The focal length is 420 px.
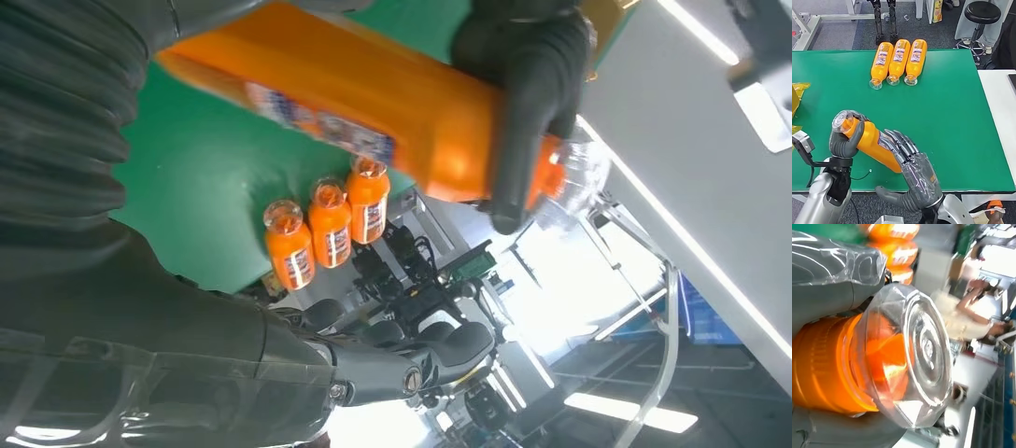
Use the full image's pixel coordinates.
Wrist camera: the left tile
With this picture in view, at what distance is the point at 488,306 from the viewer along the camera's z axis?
7.486 ft

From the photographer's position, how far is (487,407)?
2357 mm

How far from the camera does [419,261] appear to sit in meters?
2.30

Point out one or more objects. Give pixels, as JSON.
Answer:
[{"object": "bottle", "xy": [373, 103]}]
